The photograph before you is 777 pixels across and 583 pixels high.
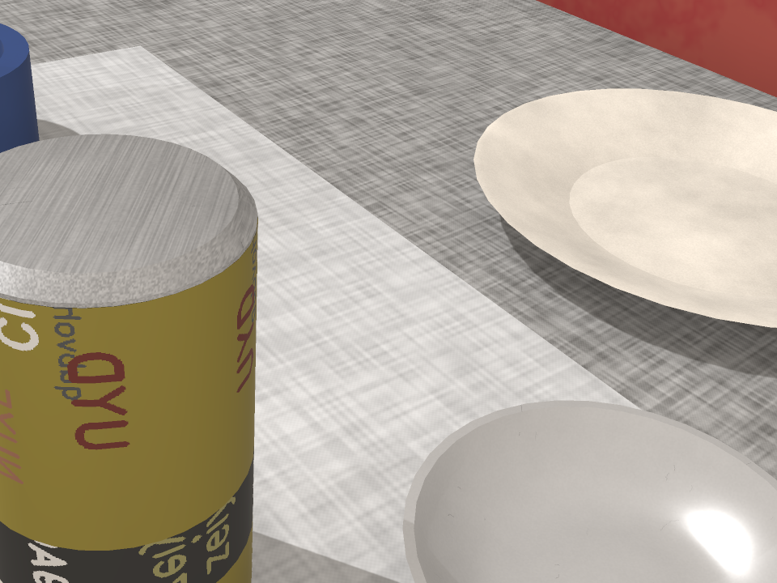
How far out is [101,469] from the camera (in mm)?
212

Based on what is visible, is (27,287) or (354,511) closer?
(27,287)

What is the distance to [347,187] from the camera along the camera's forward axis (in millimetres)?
482

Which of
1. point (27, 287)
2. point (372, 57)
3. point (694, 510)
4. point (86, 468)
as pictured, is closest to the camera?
point (27, 287)

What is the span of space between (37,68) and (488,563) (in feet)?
1.310

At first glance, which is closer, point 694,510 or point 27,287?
point 27,287

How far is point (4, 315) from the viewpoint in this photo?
192mm

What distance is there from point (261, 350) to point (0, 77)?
0.564 feet

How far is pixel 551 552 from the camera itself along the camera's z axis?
300mm

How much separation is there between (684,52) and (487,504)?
44.1 cm

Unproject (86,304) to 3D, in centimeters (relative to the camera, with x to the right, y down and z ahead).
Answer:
(-5.5, 0.2, 18.9)

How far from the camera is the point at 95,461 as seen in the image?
0.211 meters

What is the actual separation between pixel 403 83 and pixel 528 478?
32.6 centimetres

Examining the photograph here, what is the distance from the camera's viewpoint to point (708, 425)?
36.1 cm

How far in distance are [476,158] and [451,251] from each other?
2.12 inches

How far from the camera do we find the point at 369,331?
0.389 meters

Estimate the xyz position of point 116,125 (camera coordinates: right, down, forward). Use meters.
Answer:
(-0.135, -0.083, 0.514)

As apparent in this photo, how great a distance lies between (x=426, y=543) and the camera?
0.280 meters

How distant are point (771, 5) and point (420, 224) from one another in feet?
0.951

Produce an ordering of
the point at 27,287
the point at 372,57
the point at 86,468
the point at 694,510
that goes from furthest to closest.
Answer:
the point at 372,57, the point at 694,510, the point at 86,468, the point at 27,287

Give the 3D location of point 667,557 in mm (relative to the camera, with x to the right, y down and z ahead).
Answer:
(81, 78, 303)

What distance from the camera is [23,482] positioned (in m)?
0.217
